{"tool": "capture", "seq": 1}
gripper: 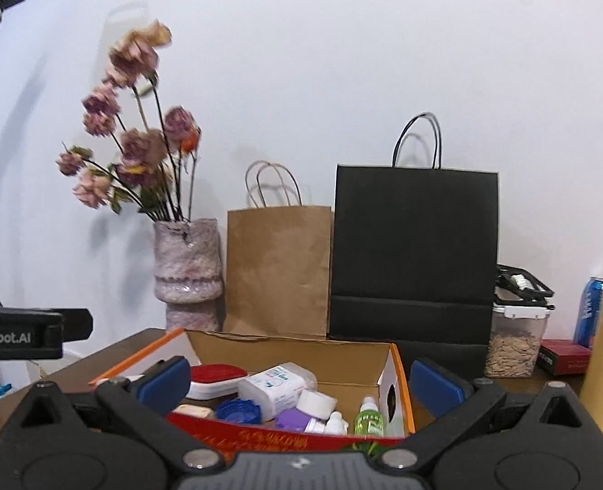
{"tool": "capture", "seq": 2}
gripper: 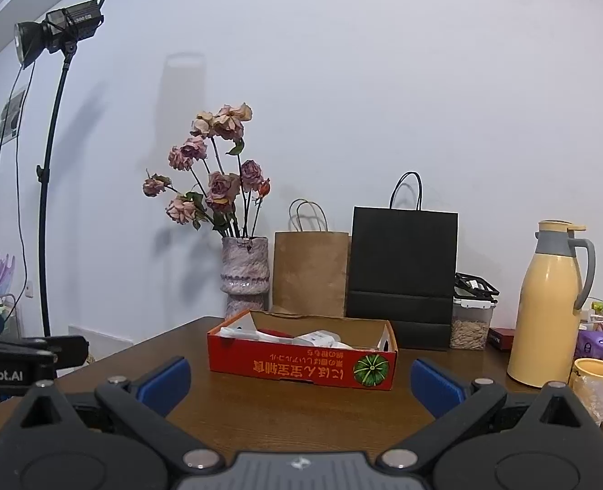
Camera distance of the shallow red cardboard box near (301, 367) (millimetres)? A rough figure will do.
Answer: 534 mm.
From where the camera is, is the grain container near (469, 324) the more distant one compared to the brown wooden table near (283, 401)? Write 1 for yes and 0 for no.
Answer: 1
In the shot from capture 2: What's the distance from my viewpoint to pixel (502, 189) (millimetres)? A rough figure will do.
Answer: 795 mm.
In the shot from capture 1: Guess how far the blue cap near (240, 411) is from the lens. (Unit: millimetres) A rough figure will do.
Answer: 343 mm.
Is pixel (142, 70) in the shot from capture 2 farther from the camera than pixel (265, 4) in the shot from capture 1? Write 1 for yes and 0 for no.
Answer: 1
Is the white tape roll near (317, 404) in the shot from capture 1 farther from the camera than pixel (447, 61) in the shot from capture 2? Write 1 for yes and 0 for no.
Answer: 0
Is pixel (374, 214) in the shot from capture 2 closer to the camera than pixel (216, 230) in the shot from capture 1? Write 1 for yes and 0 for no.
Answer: 0
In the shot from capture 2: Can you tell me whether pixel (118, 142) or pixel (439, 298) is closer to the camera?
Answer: Pixel (439, 298).
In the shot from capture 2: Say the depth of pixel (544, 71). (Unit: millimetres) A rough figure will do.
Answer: 741 mm.
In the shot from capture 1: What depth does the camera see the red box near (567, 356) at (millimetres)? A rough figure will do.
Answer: 415 mm.
